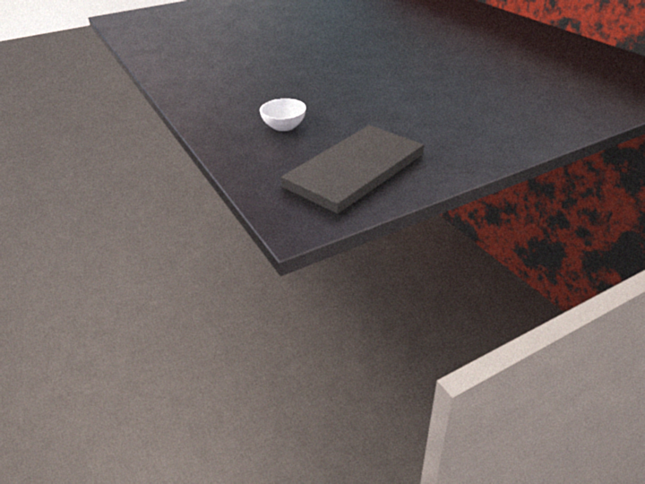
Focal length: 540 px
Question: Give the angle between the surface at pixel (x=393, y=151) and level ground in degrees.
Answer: approximately 0 deg

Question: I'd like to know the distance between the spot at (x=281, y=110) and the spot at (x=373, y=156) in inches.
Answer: approximately 10.8 inches

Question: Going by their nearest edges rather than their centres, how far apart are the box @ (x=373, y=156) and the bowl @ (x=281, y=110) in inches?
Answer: approximately 4.6 inches

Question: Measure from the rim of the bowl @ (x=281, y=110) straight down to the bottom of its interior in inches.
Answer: approximately 1.3 inches

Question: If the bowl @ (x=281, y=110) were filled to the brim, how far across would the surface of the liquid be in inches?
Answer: approximately 3.5 inches

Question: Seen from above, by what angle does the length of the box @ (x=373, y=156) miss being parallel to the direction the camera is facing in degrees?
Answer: approximately 43 deg

